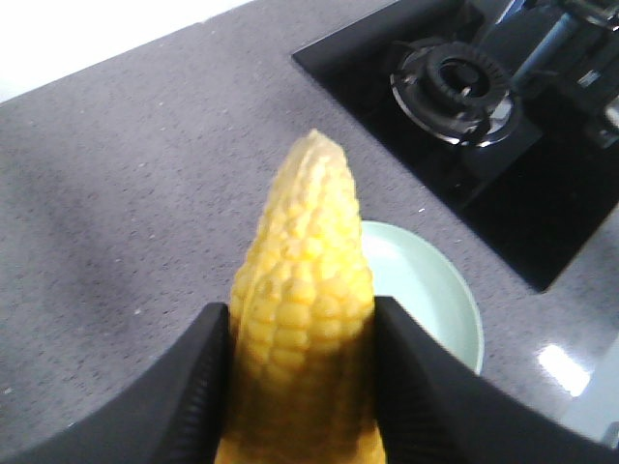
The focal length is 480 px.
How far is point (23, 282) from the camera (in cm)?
40.6
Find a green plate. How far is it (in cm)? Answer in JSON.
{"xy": [413, 273], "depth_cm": 47.4}
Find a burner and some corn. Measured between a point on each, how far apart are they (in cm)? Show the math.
Burner: at (450, 87), depth ≈ 58.5 cm
Corn: at (302, 300), depth ≈ 9.7 cm
Gap across the image ≈ 24.4 cm
Depth gap = 58.5 − 9.7 = 48.8 cm
Total distance = √(gap across the image² + depth gap²) = √(24.4² + 48.8²) = 54.6 cm
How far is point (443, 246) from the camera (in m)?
0.508
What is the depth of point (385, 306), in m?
0.106
